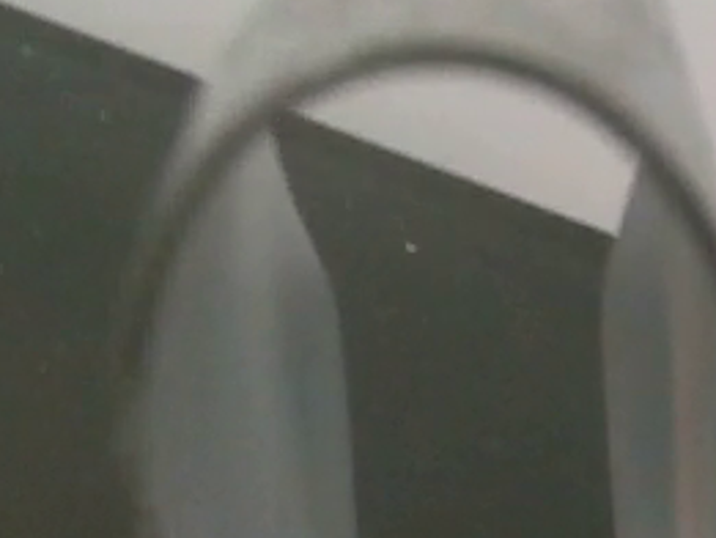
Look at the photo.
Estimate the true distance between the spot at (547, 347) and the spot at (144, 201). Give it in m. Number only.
0.165
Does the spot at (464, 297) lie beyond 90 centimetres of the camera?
no
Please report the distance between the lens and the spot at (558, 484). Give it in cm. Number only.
38.9
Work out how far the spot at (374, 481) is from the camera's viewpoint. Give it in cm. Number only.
38.4
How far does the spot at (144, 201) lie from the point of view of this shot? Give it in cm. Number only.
47.3
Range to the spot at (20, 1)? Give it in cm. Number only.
58.1
